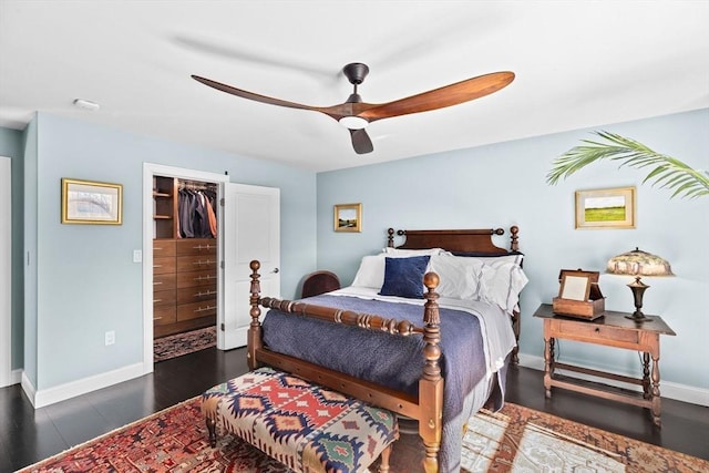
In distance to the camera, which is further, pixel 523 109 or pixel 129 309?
pixel 129 309

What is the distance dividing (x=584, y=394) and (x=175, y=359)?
13.6ft

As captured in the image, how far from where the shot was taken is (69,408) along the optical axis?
110 inches

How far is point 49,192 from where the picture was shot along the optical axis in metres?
2.91

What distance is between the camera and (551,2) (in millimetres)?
1552

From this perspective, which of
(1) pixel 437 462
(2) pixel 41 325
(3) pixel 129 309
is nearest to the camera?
(1) pixel 437 462

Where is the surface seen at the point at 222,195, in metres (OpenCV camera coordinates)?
(-1.64, -0.51, 4.20)

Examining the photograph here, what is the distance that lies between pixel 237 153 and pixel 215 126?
1.08 m

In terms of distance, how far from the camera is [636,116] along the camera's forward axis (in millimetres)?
3023

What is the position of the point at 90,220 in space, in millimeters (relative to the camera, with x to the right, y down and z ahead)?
(-2417, -142, 3109)

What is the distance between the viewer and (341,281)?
5.23 m

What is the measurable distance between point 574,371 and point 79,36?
441 cm

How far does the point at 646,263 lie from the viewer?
2637 millimetres

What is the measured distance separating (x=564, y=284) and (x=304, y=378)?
237cm

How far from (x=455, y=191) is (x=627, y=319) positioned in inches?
81.4

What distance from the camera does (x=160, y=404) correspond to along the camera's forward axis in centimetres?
286

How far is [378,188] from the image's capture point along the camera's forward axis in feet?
15.8

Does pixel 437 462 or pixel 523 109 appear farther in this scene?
pixel 523 109

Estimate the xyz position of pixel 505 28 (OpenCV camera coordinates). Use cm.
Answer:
(77, -106, 173)

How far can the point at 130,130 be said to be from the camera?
132 inches

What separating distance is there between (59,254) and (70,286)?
298mm

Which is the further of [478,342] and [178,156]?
[178,156]

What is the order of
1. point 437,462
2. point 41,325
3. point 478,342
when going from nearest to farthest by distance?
point 437,462 → point 478,342 → point 41,325
